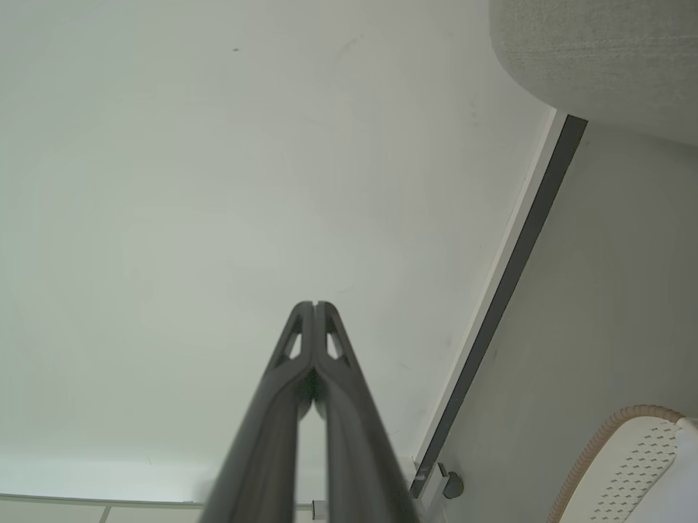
Need depth of the spot at <134, 169> from the camera. Give it in centimeters.
=> 58.3 centimetres.
Is the spot at <594, 61> farther from the camera than the spot at <4, 186>, or is it the other way around?
=> The spot at <4, 186>.
How far away does the spot at <155, 293> sit from the point where this was shot in centimeters?
=> 69.4 centimetres.
How far back from the lens is the spot at <515, 271> in centimeters?
=> 76.8 centimetres.
How far are the spot at <4, 186> and the spot at <134, 169> from each other in centimeters?
=> 23.4 centimetres.
I want to know how far the spot at <185, 33> is from the camera. Give it in centimeters.
=> 51.0 centimetres.
Depth reading at the spot at <269, 110> in centimeters?
=> 57.2 centimetres.
